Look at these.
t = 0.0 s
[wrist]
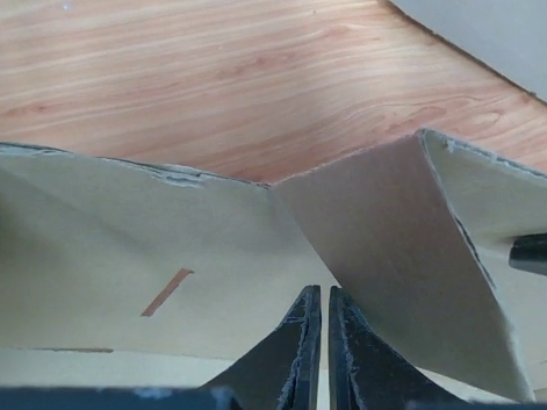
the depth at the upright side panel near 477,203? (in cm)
10.0 cm

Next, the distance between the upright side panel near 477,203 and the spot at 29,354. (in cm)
28.7 cm

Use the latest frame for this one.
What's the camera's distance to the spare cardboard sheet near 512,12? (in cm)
40.8 cm

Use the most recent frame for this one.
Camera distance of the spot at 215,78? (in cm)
35.4 cm

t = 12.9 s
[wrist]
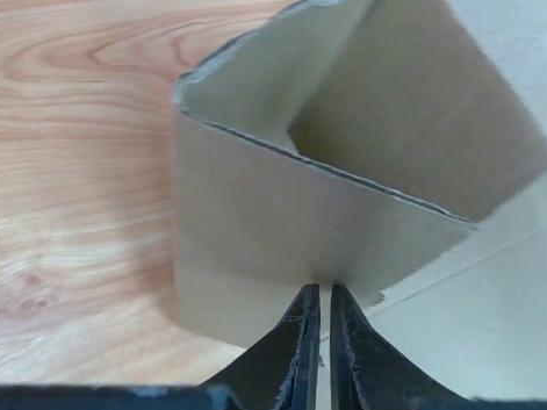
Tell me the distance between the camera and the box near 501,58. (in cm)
9.9 cm

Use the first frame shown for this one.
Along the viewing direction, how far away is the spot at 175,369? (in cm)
32.0 cm

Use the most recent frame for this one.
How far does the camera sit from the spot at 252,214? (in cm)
12.1 cm

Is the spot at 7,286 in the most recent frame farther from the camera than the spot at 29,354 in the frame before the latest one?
no

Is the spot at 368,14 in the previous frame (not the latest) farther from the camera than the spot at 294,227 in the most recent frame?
yes

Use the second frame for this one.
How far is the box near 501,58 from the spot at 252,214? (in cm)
6.4 cm

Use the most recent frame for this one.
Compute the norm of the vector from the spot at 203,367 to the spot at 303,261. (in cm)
13.9 cm

